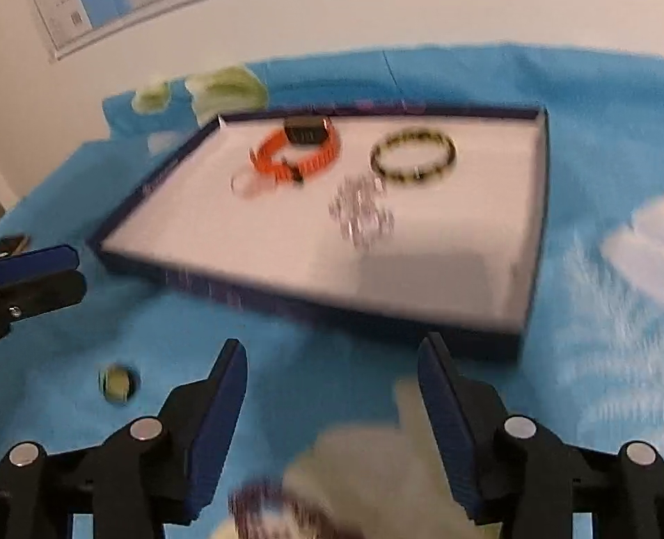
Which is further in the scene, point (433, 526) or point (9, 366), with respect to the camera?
point (9, 366)

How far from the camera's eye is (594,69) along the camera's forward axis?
0.279m

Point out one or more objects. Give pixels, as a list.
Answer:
- watch (293, 158)
- tray (533, 248)
- ring (118, 380)

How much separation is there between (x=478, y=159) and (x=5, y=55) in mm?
934

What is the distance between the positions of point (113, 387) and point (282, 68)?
35.3 centimetres

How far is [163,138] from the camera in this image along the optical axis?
1.535 feet

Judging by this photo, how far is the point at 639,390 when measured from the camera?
0.468 feet

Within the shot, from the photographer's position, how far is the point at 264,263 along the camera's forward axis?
26.2 centimetres

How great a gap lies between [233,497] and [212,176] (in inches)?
10.66

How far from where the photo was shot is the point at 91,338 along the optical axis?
0.254 m

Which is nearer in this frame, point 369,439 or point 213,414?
point 213,414

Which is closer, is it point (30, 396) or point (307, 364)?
point (307, 364)

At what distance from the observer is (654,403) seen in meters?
0.136

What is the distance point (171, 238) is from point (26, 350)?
5.88 inches

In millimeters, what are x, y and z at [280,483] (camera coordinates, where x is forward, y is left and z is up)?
(164, 21, -91)

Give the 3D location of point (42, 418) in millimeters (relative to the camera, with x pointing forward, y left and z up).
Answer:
(213, 182, -98)

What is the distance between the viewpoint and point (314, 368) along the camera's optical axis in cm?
20.1

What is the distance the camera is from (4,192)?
109.2cm
